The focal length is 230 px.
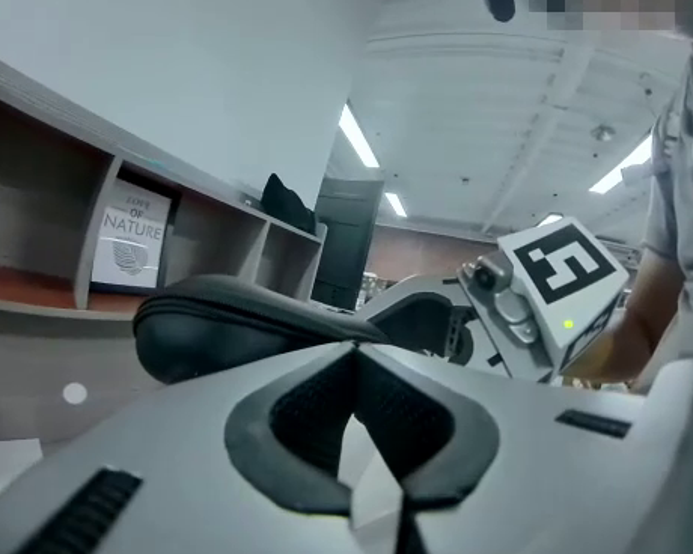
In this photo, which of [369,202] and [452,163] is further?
[452,163]

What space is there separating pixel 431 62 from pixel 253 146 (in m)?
1.708

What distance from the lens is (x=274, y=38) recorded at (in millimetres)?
409

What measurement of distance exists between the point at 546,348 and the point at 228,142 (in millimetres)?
631

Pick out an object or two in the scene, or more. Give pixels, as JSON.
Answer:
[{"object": "case", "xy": [243, 324]}]

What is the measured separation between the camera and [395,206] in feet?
12.819

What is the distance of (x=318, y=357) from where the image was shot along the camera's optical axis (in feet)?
0.320

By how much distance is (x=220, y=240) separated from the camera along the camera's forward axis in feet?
1.703

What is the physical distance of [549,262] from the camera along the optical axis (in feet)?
0.390

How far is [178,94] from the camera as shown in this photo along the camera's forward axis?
0.297m

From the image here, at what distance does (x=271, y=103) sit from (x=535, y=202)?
13.135 ft

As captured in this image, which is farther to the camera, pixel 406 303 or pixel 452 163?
pixel 452 163

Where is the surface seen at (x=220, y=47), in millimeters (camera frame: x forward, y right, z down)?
(311, -290, -496)

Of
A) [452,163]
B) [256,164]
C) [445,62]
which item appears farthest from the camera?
[452,163]

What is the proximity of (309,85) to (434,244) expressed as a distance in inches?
171.93

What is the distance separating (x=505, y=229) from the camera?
402.7 cm

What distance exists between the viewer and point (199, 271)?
0.490 m

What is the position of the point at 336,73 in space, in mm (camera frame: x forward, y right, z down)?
(697, -44, -820)
